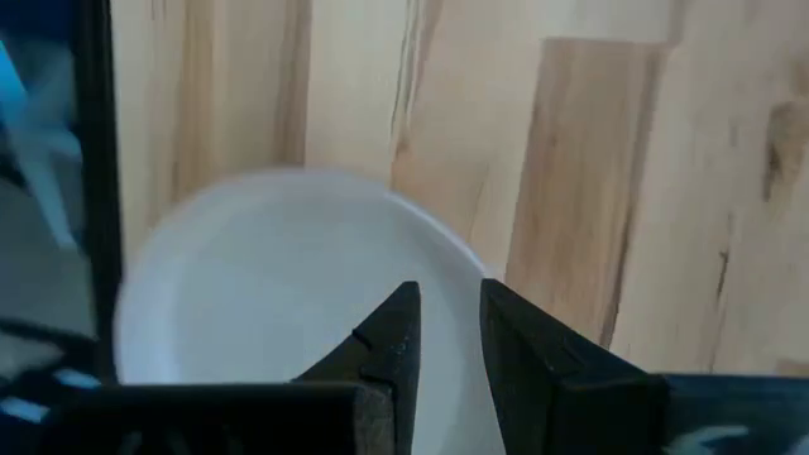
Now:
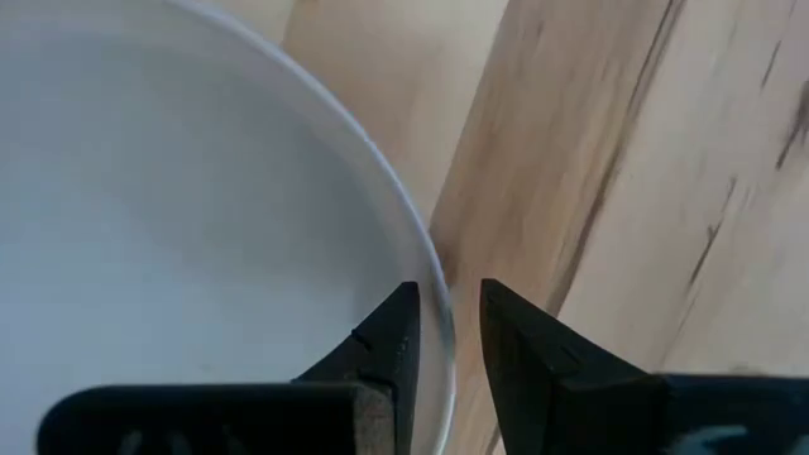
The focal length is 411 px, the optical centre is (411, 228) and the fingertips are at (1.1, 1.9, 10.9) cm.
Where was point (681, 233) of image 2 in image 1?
[698, 260]
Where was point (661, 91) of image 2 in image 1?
[654, 164]
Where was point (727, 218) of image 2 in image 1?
[734, 243]
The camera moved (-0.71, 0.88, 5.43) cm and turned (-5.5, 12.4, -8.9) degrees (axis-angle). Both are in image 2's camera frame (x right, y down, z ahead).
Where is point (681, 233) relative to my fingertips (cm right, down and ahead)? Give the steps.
Match in image 1: (698, 260)
Lens distortion: small
Corrected for the turn = (698, 260) rotated by (5.5, -12.4, 8.9) degrees = (576, 252)
Disparity in x = 576 - 681 = -105 px
Pixels from centre = 576 - 411 = 165 px
Depth = (focal length * move right - pixels from centre * move ahead) / disparity = (411 * (-0.71) - 165 * 5.43) / (-105) = (-291.81 - 895.95) / (-105) = -1187.76 / (-105) = 11.3 cm
Right of the camera = (x - centre x) * depth / focal length = (681 - 411) * 11.3 / 411 = 7.4 cm
Down from the camera = (y - centre y) * depth / focal length = (233 - 228) * 11.3 / 411 = 0.1 cm
Offset = (right, down, depth) - fingertips = (7.4, 0.1, 11.3) - (1.1, 1.9, 10.9) = (6.3, -1.8, 0.4) cm
If I closed now, would that point be between the fingertips? no
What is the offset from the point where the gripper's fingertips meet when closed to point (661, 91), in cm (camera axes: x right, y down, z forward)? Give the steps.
Match in image 1: (654, 164)
Lens distortion: small
Corrected for the turn = (654, 164) rotated by (5.5, -12.4, 8.9) degrees = (558, 160)
Disparity in x = 558 - 661 = -103 px
Pixels from centre = 558 - 411 = 147 px
Depth = (focal length * move right - pixels from centre * move ahead) / disparity = (411 * (-0.71) - 147 * 5.43) / (-103) = (-291.81 - 798.21) / (-103) = -1090.02 / (-103) = 10.6 cm
Right of the camera = (x - centre x) * depth / focal length = (661 - 411) * 10.6 / 411 = 6.4 cm
Down from the camera = (y - centre y) * depth / focal length = (91 - 228) * 10.6 / 411 = -3.5 cm
Offset = (right, down, depth) - fingertips = (6.4, -3.5, 10.6) - (1.1, 1.9, 10.9) = (5.3, -5.4, -0.3) cm
If I closed now, would that point be between the fingertips? no
